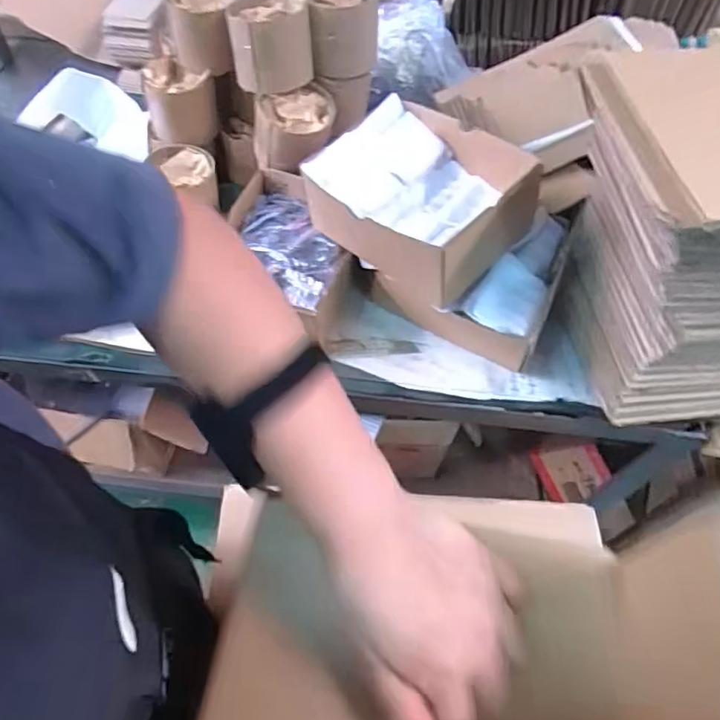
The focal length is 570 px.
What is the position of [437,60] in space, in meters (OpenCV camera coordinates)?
(0.098, -0.390, 0.720)

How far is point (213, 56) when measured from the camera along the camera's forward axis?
65.3 cm

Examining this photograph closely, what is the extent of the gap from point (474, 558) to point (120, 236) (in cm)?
24.8

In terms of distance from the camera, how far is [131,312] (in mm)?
277

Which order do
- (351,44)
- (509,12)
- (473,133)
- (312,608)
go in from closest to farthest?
(312,608)
(473,133)
(351,44)
(509,12)

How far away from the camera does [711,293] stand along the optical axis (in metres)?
0.498

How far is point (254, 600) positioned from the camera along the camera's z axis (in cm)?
34.7

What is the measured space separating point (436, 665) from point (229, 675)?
0.125m

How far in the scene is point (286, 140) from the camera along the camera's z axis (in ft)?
2.126

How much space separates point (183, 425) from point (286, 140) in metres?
0.451

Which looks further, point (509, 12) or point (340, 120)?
point (509, 12)

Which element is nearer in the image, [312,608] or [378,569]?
[378,569]

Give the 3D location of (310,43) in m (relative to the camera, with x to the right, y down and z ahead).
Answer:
(-0.060, -0.376, 0.642)

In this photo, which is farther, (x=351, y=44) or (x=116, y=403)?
(x=116, y=403)

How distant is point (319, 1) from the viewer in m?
0.646

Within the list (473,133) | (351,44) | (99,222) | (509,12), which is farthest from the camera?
(509,12)

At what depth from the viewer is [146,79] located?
2.183ft

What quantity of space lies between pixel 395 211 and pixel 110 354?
35.9 centimetres

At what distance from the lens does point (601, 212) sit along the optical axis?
66.0cm

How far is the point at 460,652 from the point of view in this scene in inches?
11.59

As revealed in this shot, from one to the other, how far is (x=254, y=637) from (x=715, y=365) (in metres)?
0.487

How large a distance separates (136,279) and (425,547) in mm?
199

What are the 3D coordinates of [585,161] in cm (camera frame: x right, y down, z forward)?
(25.9, -23.3, 66.9)
